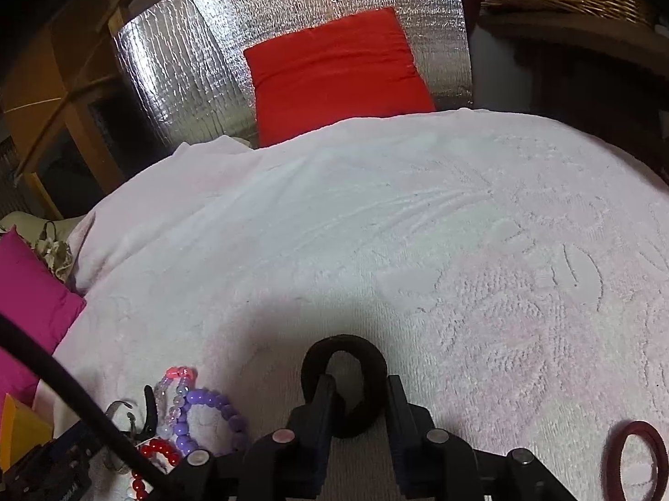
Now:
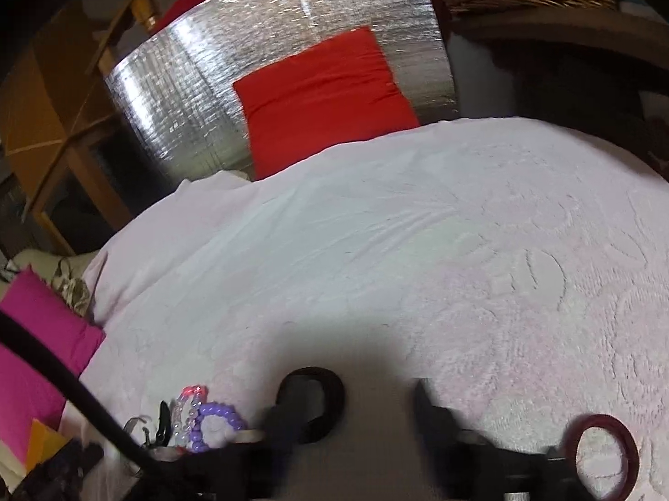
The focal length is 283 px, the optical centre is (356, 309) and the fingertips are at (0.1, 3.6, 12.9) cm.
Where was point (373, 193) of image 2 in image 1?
[395, 168]
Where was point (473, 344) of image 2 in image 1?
[520, 339]
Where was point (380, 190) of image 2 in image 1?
[403, 165]
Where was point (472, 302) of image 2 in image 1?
[516, 293]
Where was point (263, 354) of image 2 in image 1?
[266, 334]
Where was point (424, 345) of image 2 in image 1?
[467, 335]
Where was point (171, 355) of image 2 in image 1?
[154, 329]
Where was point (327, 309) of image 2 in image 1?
[348, 285]
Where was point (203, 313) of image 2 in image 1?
[194, 283]
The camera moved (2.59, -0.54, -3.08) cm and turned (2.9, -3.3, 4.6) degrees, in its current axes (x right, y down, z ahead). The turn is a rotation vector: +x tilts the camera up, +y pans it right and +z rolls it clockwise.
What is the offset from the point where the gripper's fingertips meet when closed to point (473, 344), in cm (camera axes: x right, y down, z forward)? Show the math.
Same point in image 1: (520, 339)
Lens distortion: too large to triangulate
Estimated depth ≈ 15.4 cm
Right of the camera ≈ 6.9 cm
Down from the camera ≈ 2.0 cm
Offset = (right, down, depth) − fingertips = (6.9, 2.0, 15.4) − (0.1, 3.6, 12.9) = (6.8, -1.6, 2.5) cm
Between the fingers? no
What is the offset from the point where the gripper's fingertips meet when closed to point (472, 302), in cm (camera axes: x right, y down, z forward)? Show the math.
Same point in image 1: (516, 293)
Lens distortion: too large to triangulate
Estimated depth ≈ 17.2 cm
Right of the camera ≈ 7.5 cm
Down from the camera ≈ -0.5 cm
Offset = (right, down, depth) − fingertips = (7.5, -0.5, 17.2) − (0.1, 3.6, 12.9) = (7.4, -4.1, 4.3) cm
Between the fingers? no
